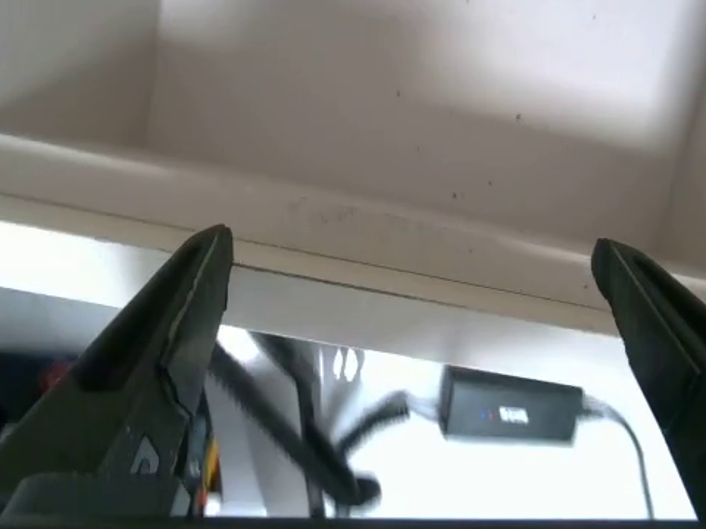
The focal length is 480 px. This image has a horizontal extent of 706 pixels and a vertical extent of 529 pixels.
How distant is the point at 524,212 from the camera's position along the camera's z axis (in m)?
0.32

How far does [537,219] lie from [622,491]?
71.3 centimetres

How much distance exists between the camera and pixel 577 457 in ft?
2.52

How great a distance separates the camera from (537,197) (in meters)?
0.32

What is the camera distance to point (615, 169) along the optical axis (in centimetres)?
30.2

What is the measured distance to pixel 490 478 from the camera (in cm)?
77.1

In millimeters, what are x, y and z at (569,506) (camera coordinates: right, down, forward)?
(371, 414, 788)

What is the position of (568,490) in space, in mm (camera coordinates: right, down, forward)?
(366, 384, 783)

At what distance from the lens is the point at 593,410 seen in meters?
0.74

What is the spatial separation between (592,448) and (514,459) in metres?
0.13

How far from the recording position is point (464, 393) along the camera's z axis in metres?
0.70

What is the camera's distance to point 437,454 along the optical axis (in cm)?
75.8

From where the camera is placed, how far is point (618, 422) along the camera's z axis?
29.67 inches

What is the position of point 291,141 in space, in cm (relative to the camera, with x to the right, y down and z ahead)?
(-3.9, -7.9, 31.2)
